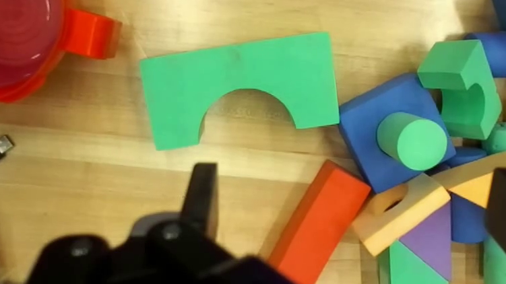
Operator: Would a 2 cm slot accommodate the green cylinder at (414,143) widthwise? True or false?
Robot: False.
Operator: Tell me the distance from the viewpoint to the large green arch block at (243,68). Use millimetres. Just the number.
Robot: 391
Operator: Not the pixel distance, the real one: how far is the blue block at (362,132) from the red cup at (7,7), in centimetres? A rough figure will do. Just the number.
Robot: 31
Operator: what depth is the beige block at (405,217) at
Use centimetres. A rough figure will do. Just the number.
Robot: 38
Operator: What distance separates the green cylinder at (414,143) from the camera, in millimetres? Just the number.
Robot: 359
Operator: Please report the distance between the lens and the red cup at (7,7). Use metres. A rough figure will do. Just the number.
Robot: 0.40
